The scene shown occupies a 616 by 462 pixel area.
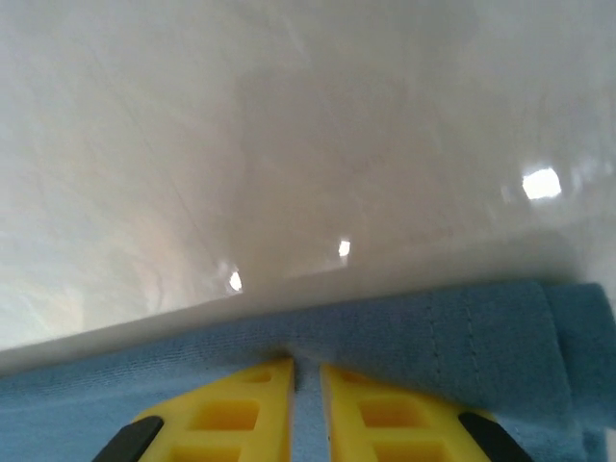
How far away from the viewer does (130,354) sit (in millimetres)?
90

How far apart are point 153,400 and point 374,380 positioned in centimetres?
5.9

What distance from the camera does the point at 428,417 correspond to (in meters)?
0.06

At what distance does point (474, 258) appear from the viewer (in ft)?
0.22

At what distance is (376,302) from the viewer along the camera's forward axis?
0.07 m

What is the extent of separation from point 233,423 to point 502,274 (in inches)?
2.26

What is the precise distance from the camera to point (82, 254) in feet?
0.26

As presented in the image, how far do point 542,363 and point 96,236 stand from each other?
0.285 feet

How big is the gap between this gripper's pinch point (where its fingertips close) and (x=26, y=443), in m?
0.11

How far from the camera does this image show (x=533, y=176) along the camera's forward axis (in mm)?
57

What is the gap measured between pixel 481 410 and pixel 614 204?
0.130 ft

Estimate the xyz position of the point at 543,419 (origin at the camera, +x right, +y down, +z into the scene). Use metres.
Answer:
(0.042, 0.033, 0.065)

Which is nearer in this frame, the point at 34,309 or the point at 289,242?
the point at 289,242

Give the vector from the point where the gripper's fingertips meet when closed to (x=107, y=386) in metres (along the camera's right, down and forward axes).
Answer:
(-0.051, 0.004, 0.002)

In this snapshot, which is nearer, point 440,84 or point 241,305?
point 440,84

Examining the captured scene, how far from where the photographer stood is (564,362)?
0.214 ft

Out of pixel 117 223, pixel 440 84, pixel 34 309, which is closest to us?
pixel 440 84

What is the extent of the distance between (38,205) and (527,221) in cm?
9.0

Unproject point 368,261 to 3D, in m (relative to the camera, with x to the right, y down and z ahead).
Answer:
(0.012, 0.005, 0.071)

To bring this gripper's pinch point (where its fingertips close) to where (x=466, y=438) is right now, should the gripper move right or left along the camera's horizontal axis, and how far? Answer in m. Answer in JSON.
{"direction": "right", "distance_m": 0.023}

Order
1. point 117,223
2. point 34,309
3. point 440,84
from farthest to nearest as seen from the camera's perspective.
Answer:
point 34,309 → point 117,223 → point 440,84

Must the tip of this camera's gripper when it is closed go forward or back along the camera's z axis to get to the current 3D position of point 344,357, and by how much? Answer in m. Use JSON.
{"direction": "back", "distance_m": 0.018}

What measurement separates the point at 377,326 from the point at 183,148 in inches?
1.87

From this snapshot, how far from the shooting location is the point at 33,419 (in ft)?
0.37

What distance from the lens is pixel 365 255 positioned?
70 millimetres

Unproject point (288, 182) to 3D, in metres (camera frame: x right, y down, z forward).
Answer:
(-0.003, -0.008, 0.063)

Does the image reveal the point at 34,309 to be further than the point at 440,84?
Yes
